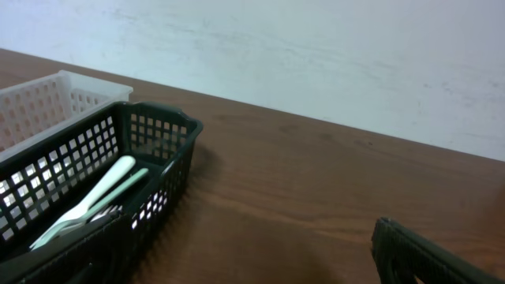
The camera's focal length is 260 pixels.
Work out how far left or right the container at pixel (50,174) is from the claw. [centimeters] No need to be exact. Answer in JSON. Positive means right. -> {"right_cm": -20}
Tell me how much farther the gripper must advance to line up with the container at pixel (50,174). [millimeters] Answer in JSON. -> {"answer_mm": 144}
